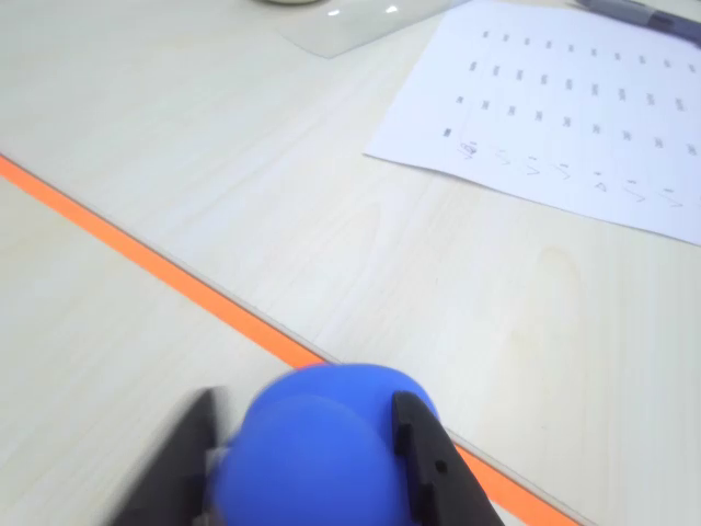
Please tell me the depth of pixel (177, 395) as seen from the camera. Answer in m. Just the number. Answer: 0.145
